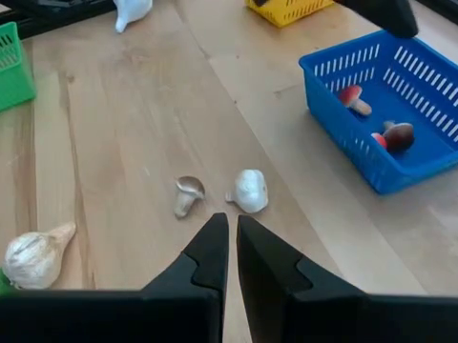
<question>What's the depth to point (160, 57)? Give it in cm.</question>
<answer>42.2 cm</answer>
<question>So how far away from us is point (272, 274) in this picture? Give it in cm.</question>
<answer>6.9 cm</answer>
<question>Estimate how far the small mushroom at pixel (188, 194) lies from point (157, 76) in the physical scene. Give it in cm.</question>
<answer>19.8 cm</answer>
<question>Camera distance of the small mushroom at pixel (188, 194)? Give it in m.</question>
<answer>0.274 m</answer>
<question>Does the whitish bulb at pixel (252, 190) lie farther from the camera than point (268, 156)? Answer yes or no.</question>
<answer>no</answer>
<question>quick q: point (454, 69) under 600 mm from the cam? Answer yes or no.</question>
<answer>yes</answer>
